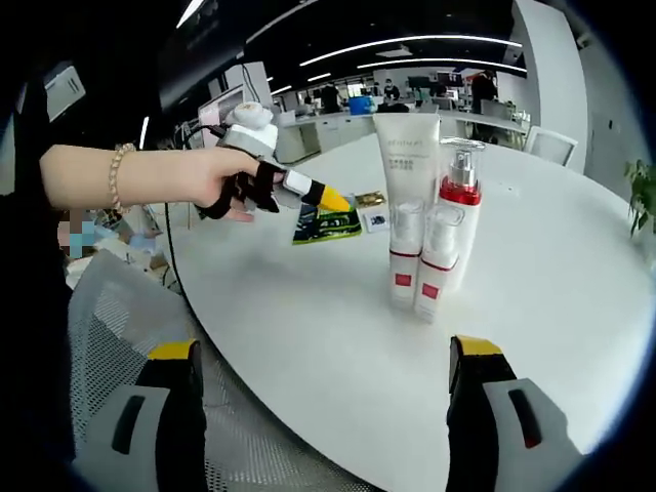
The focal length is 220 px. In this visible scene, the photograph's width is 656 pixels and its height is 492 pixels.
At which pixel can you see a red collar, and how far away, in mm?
[460, 193], 146 mm

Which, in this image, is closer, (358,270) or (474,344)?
(474,344)

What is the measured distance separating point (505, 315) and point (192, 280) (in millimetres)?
478

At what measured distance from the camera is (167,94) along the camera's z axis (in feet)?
1.91

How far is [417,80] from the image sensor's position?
3.55 meters

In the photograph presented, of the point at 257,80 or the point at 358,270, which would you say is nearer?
the point at 358,270

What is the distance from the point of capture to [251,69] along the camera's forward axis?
306.4 centimetres

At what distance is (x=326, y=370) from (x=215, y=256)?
0.32 m

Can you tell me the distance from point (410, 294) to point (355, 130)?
108.30 inches

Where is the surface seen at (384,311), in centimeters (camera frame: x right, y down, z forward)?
(6.6, 7.1, 22.5)

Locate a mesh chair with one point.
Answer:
[123, 338]

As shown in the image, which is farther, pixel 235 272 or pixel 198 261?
pixel 198 261

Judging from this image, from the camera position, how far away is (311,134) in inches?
136.79

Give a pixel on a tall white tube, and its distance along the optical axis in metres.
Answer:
(406, 154), 0.169 metres

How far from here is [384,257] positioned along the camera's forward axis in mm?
292

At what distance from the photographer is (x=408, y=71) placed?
3.50m

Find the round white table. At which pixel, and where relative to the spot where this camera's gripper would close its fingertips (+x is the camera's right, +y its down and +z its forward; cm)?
(308, 318), offset (-3.0, 2.6, 11.1)

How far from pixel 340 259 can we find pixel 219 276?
0.21 meters

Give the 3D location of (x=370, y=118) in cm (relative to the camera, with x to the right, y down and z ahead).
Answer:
(57.3, -160.5, 233.1)

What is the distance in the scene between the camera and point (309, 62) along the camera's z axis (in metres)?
3.78

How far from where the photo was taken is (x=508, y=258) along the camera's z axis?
0.23 metres
